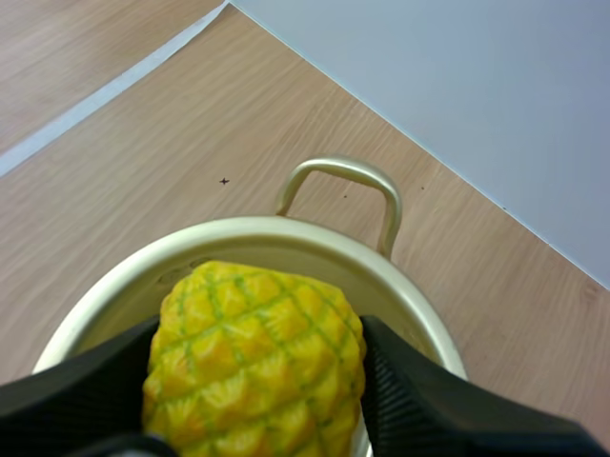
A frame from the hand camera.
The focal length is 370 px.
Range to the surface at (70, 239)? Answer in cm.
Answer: It's roughly 21.6 cm from the lens.
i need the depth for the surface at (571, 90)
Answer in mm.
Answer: Approximately 265 mm.
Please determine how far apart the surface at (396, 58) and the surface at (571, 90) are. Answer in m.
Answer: Best guess: 0.129 m.
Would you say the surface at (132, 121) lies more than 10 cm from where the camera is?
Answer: yes
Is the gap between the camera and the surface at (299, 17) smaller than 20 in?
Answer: yes
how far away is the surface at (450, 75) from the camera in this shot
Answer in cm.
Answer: The surface at (450, 75) sits about 26.9 cm away.
